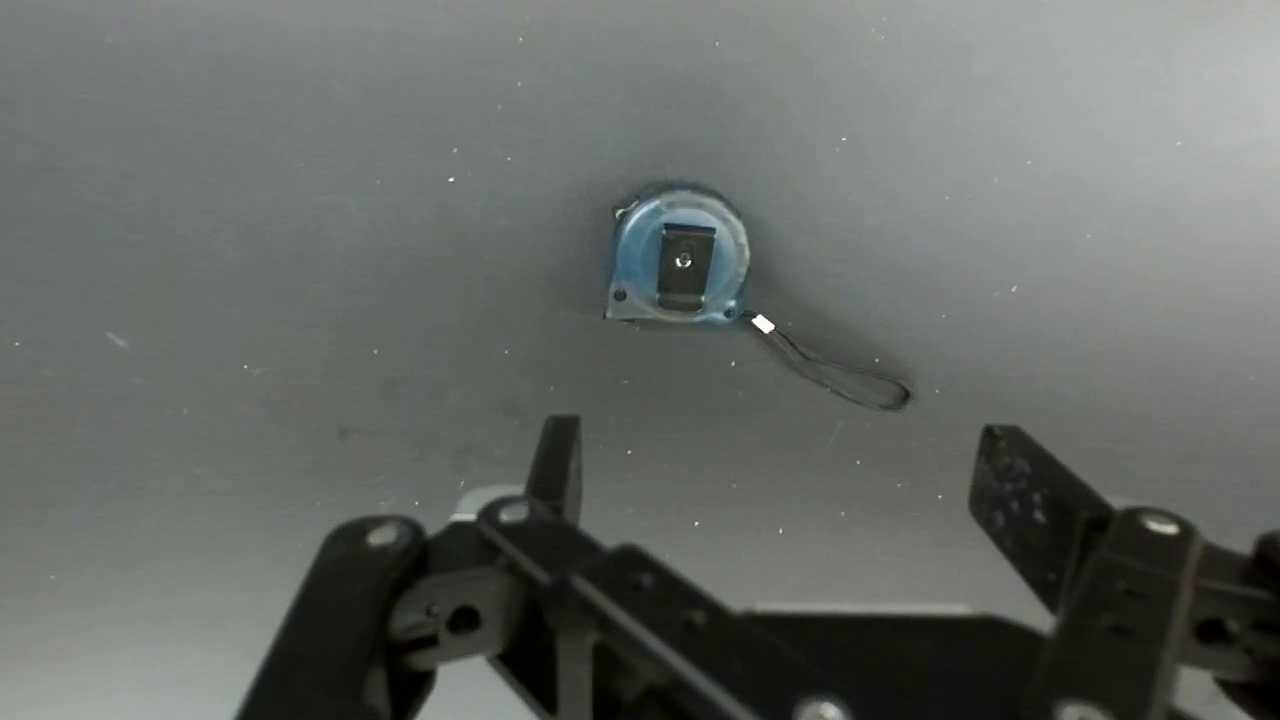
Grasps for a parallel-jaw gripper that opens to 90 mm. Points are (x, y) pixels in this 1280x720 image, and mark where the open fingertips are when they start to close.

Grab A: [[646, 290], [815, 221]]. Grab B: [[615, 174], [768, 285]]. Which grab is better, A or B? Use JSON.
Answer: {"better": "B", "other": "finger_hits_object"}

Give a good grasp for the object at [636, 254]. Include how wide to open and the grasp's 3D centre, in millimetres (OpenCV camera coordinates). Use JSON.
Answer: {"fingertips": [[590, 247], [766, 251]], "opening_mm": 81, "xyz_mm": [16, -52, 335]}

